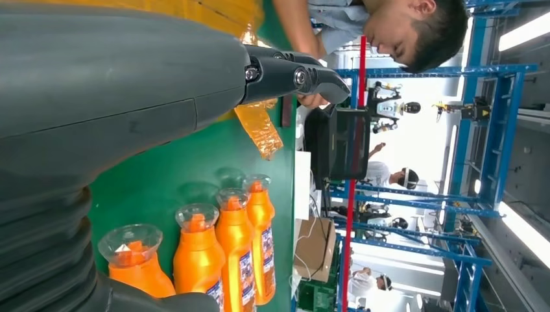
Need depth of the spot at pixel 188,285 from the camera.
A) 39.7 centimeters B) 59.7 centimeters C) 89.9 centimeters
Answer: A)
